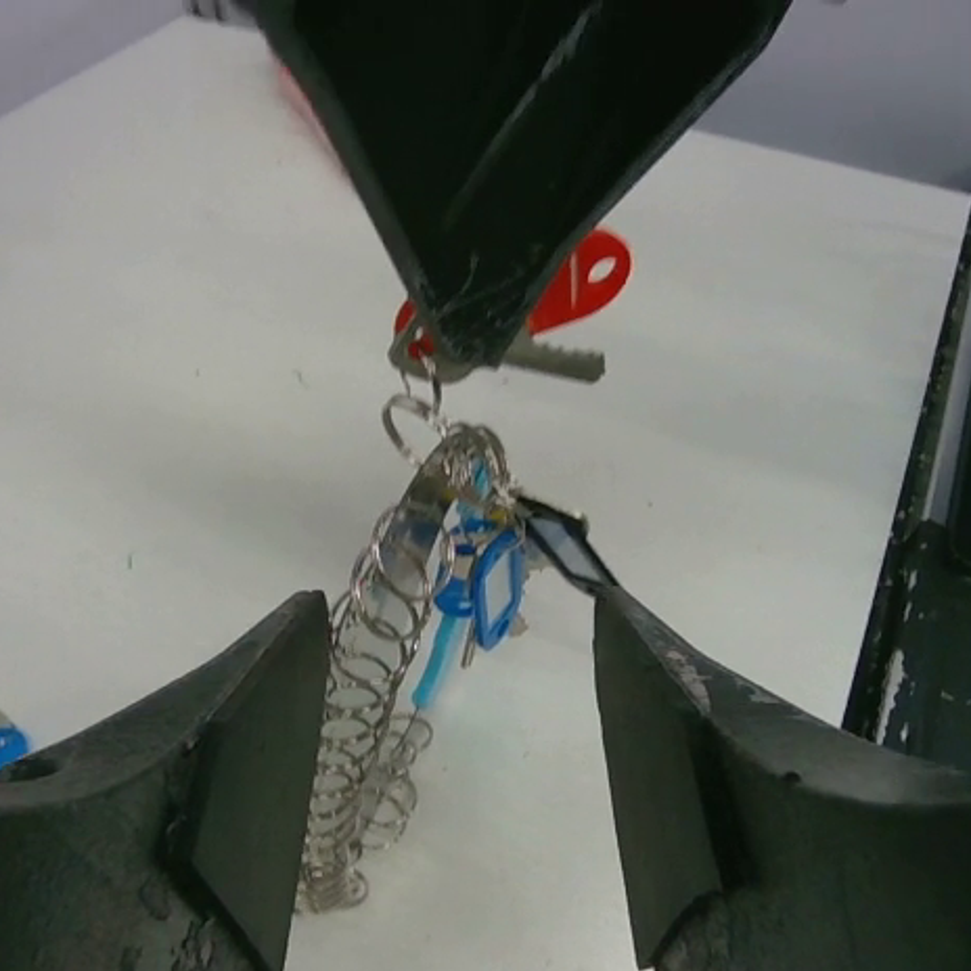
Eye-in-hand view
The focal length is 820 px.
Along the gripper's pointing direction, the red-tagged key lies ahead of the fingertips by 2.5 in.
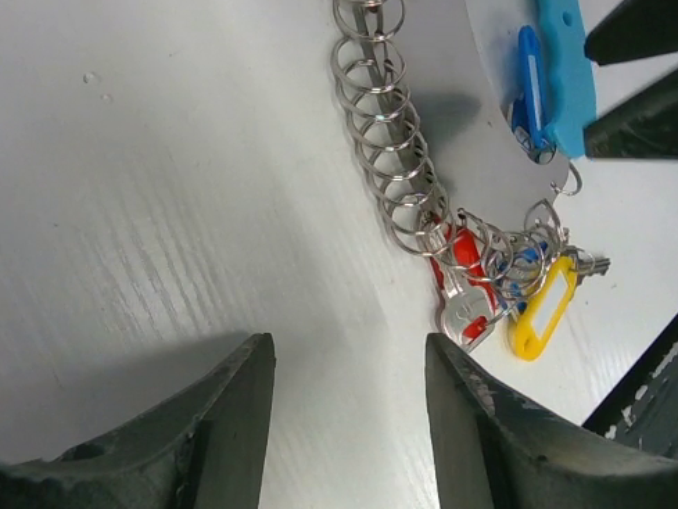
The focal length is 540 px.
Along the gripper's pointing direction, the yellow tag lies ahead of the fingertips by 1.6 in.
